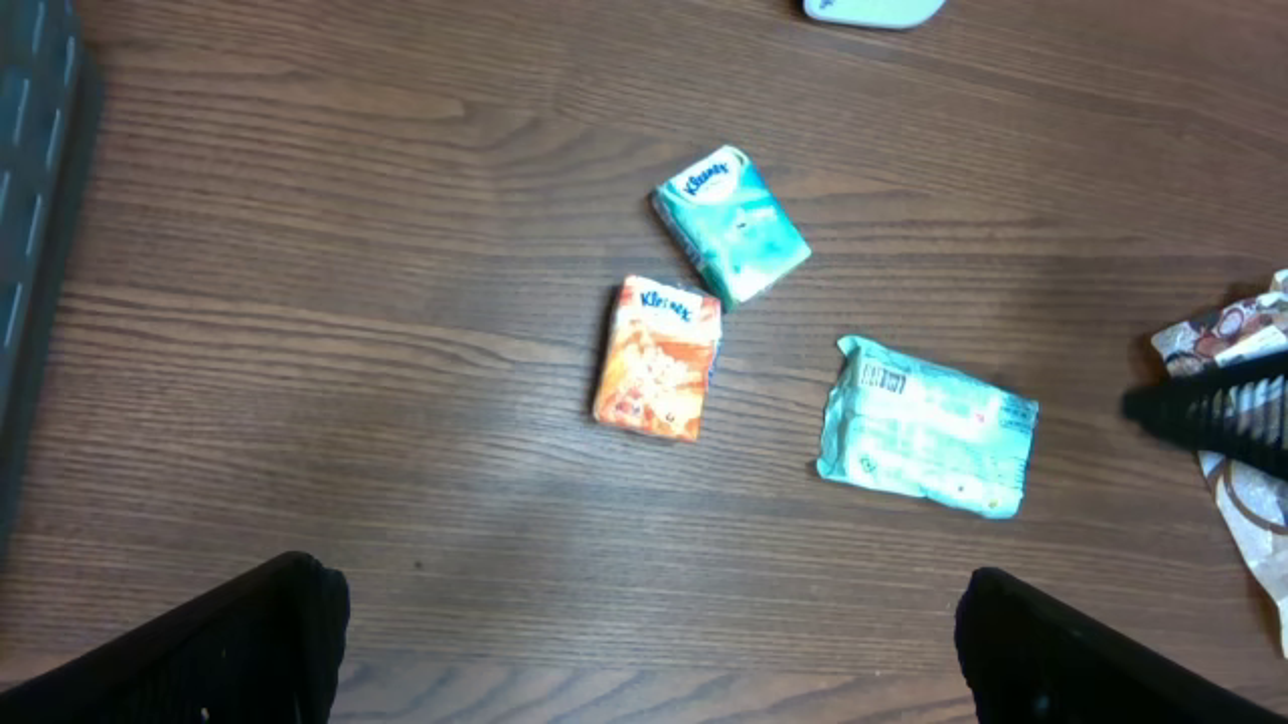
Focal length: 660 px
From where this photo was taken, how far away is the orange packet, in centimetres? About 31.9 centimeters
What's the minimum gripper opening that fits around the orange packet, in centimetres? About 5.2 centimeters
